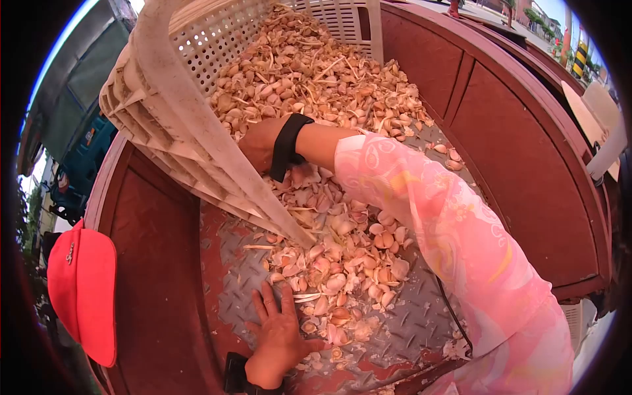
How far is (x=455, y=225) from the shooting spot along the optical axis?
0.15 m

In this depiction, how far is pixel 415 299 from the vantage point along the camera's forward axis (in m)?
0.28

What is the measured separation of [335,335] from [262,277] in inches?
6.33

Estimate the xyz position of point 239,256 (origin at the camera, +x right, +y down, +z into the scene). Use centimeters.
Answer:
(-16.3, 10.6, 35.7)

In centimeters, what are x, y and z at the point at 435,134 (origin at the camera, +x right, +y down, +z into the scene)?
(26.4, -15.8, 41.1)

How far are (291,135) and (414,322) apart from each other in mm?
331

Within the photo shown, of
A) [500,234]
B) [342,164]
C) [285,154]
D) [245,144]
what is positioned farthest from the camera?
[245,144]

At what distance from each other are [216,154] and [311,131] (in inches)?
5.32

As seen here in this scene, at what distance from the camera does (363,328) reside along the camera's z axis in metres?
0.27

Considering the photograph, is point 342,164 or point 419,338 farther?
point 419,338

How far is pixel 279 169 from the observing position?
239mm

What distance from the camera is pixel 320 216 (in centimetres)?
33.8

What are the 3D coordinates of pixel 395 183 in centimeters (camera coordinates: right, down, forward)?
(6.8, -1.7, 18.6)

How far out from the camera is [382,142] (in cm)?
19.5

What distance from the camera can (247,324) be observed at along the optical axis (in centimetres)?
29.0

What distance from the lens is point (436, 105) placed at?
39.3cm

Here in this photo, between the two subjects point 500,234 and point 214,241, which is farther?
point 214,241

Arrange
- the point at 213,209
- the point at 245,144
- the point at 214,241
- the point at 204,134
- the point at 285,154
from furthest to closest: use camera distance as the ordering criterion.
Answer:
the point at 213,209
the point at 214,241
the point at 245,144
the point at 285,154
the point at 204,134

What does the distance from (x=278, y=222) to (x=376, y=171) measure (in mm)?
110

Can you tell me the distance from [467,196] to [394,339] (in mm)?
245

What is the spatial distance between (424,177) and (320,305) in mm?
241

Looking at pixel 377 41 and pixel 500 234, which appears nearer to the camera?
pixel 500 234

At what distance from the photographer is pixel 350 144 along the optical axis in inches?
7.88
